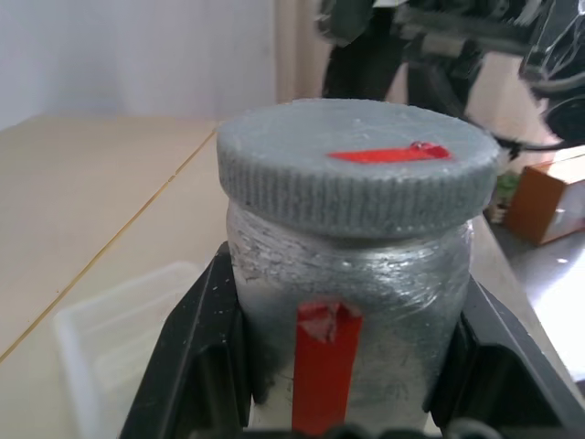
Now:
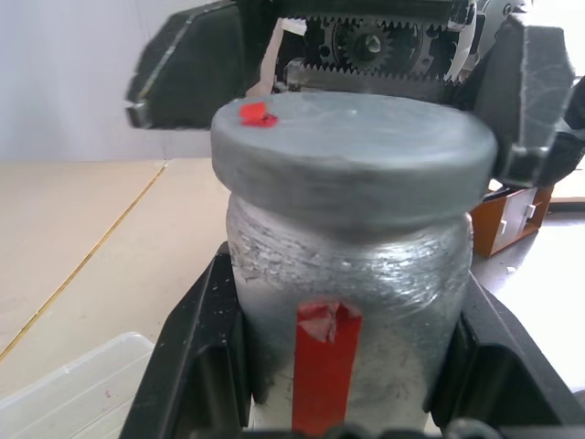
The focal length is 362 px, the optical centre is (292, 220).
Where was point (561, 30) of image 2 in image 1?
out of view
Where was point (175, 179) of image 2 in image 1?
hidden
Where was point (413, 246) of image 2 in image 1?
moved
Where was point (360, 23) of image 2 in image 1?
out of view
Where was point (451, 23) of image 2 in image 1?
out of view
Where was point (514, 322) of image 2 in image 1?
on the gripper
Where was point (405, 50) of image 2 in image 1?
out of view
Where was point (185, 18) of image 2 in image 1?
out of view
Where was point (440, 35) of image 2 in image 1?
out of view
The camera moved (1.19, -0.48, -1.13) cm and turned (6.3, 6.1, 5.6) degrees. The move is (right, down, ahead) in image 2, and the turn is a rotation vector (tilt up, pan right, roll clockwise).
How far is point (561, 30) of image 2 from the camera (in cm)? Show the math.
Same point in image 1: out of view, so can't triangulate
Estimated depth ≈ 6.5 cm
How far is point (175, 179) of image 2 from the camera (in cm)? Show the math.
Same point in image 1: hidden, so can't triangulate
Estimated depth ≈ 54.5 cm
